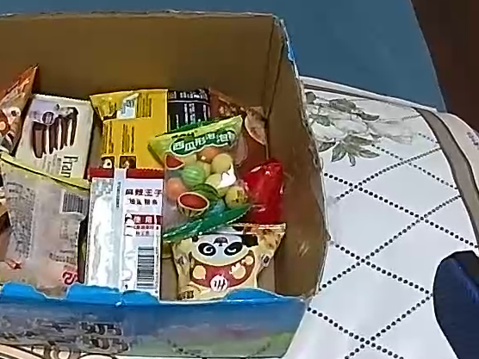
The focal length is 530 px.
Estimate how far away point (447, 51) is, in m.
1.587
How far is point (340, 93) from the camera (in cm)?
57.4
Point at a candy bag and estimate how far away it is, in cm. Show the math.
Pixel: (219, 262)
Endpoints: (176, 268), (273, 255)
Apparent span = sqrt((273 - 176)^2 + (268 - 255)^2) = 98 px
Physical span ≈ 6.8 cm
Depth = focal length * physical span / apparent span = 530 * 6.8 / 98 = 36.8 cm
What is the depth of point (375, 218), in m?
0.410
